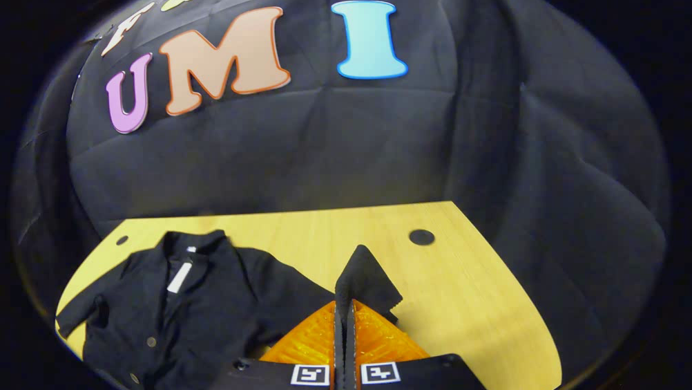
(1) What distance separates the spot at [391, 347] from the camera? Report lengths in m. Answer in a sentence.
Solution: The spot at [391, 347] has a depth from the camera of 0.077m.
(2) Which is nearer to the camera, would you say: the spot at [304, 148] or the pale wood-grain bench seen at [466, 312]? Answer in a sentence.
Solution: Between the spot at [304, 148] and the pale wood-grain bench seen at [466, 312], the one closer to the camera is the pale wood-grain bench seen at [466, 312].
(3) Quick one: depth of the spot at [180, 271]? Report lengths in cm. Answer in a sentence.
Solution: The camera is separated from the spot at [180, 271] by 30.7cm.
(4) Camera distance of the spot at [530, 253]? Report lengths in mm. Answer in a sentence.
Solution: Along the camera's viewing axis, the spot at [530, 253] is 613mm out.
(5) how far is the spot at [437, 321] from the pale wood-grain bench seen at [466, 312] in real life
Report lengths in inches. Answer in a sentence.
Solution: As the crow flies, the pale wood-grain bench seen at [466, 312] to the spot at [437, 321] is 1.9in.
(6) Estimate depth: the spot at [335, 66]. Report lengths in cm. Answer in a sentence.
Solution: From the viewpoint of this photo, the spot at [335, 66] is 46.9cm away.
